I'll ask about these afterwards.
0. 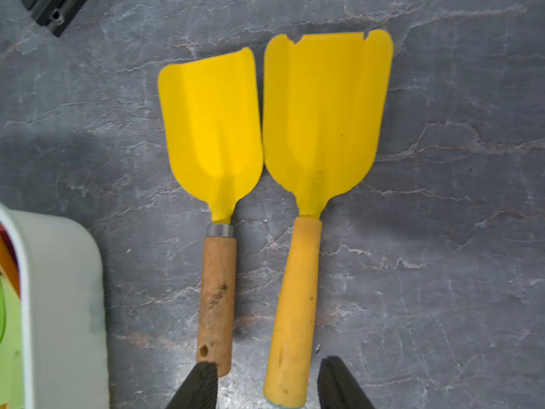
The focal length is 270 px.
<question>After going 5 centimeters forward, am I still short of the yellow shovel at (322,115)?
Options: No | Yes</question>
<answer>Yes</answer>
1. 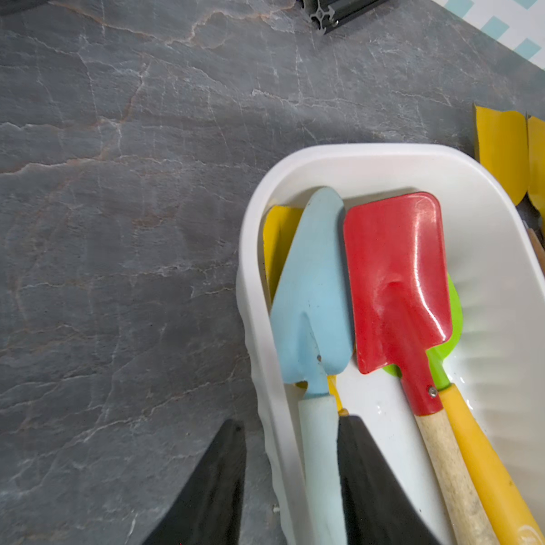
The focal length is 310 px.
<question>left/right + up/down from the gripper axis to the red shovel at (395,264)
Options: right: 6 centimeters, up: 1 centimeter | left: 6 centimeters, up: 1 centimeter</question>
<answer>right: 6 centimeters, up: 1 centimeter</answer>
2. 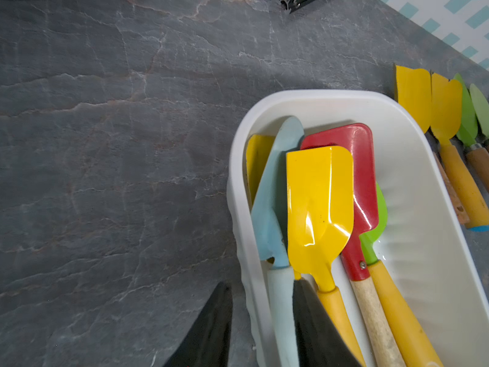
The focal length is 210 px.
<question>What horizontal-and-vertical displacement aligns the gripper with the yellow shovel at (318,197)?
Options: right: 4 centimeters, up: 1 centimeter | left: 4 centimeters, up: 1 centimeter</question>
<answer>right: 4 centimeters, up: 1 centimeter</answer>
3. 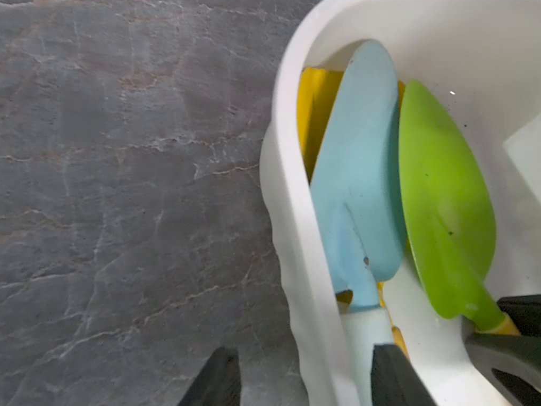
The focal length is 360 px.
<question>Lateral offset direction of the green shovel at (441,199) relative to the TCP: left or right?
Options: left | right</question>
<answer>right</answer>
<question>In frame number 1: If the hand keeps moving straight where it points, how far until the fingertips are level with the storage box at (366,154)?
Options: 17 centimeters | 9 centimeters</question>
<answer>9 centimeters</answer>
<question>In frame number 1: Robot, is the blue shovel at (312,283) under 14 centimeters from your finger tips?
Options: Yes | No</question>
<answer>Yes</answer>
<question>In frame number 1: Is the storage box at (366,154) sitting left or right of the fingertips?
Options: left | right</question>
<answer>right</answer>
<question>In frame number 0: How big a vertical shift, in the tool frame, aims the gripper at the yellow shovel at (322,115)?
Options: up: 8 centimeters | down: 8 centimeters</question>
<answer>up: 8 centimeters</answer>
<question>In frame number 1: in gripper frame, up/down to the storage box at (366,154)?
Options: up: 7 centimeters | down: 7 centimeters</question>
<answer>up: 7 centimeters</answer>
